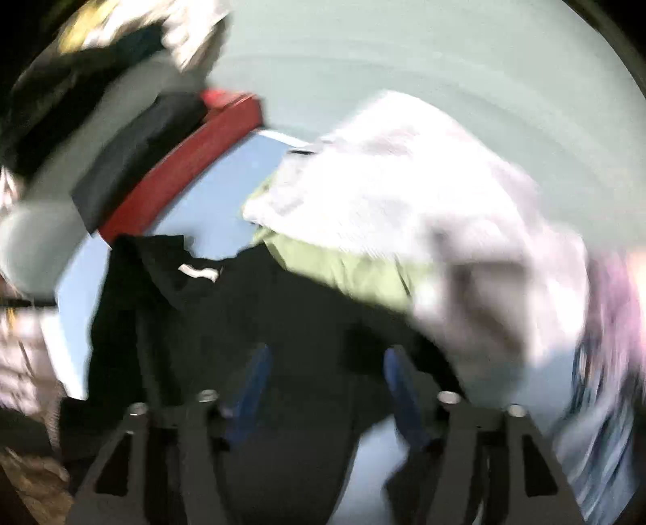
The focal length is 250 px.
Prompt: Compute the depth difference, the spot at pixel (187, 201) minus the spot at pixel (321, 355). No need to be exact.
Response: 0.12 m.

Prompt: Farther one, the spot at pixel (189, 313) or the spot at pixel (336, 395)?
Response: The spot at pixel (189, 313).

Prompt: What is the distance between the camera and the spot at pixel (340, 324)? No need to be exact.
Response: 0.22 m.

Prompt: The spot at pixel (161, 125): more than 0.1 m from the lens or not? Return a boolean.
Response: True

Prompt: Not the pixel distance, the real one: how far is the spot at pixel (159, 127) from the spot at pixel (321, 355)? No need to be exact.
Response: 0.36 m.

